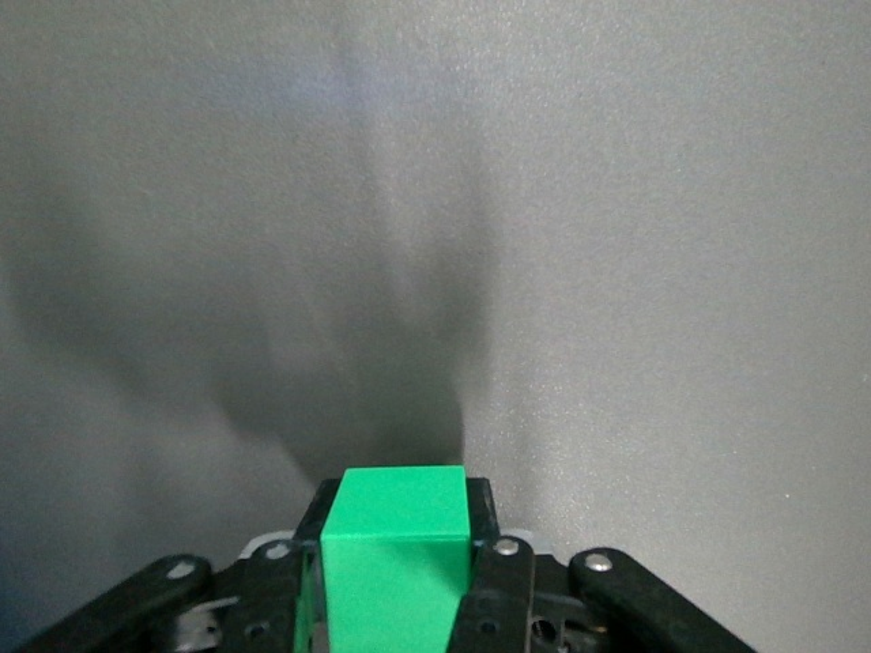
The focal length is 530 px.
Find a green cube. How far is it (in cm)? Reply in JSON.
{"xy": [395, 538], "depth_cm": 12.0}
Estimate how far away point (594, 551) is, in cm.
11.2
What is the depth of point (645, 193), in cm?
15.5
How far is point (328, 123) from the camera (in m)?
0.143
